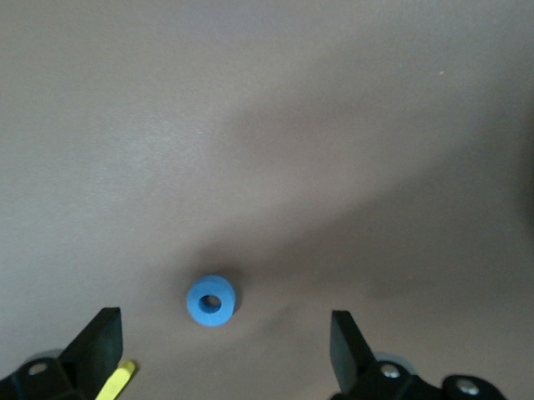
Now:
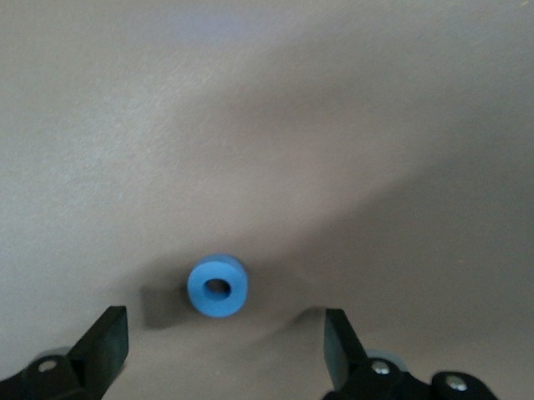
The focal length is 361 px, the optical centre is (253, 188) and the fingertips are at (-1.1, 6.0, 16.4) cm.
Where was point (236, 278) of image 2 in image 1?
[225, 295]
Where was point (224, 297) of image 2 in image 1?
[216, 309]
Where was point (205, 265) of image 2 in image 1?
[200, 284]
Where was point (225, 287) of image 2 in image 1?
[216, 302]
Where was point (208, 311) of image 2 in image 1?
[203, 321]
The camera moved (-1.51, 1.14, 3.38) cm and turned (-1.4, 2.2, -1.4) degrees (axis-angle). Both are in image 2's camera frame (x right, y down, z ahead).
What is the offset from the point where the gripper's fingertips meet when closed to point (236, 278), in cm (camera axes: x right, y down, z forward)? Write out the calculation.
In image 1: (225, 295)
Lens distortion: small
Corrected for the turn = (225, 295) rotated by (1.4, -2.2, 1.4) degrees = (209, 285)
Disparity in x = 209 - 236 = -27 px
Pixels from centre = 209 - 253 = -44 px
Depth = (focal length * move right - pixels from centre * move ahead) / disparity = (361 * (-1.51) - (-44) * 3.38) / (-27) = (-545.11 - (-148.72)) / (-27) = -396.39 / (-27) = 14.7 cm
Right of the camera = (x - centre x) * depth / focal length = (236 - 253) * 14.7 / 361 = -0.7 cm
Down from the camera = (y - centre y) * depth / focal length = (278 - 188) * 14.7 / 361 = 3.7 cm
Offset = (right, down, depth) - fingertips = (-0.7, 3.7, 14.7) - (-1.1, 6.0, 16.4) = (0.4, -2.3, -1.7) cm
Would closing now pinch that exact spot? no
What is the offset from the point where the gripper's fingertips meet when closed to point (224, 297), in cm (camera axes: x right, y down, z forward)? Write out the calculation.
In image 1: (216, 309)
Lens distortion: small
Corrected for the turn = (216, 309) rotated by (1.4, -2.2, 1.4) degrees = (199, 299)
Disparity in x = 199 - 224 = -25 px
Pixels from centre = 199 - 253 = -54 px
Depth = (focal length * move right - pixels from centre * move ahead) / disparity = (361 * (-1.51) - (-54) * 3.38) / (-25) = (-545.11 - (-182.52)) / (-25) = -362.59 / (-25) = 14.5 cm
Right of the camera = (x - centre x) * depth / focal length = (224 - 253) * 14.5 / 361 = -1.2 cm
Down from the camera = (y - centre y) * depth / focal length = (297 - 188) * 14.5 / 361 = 4.4 cm
Offset = (right, down, depth) - fingertips = (-1.2, 4.4, 14.5) - (-1.1, 6.0, 16.4) = (-0.1, -1.6, -1.9) cm
Would closing now pinch that exact spot? maybe
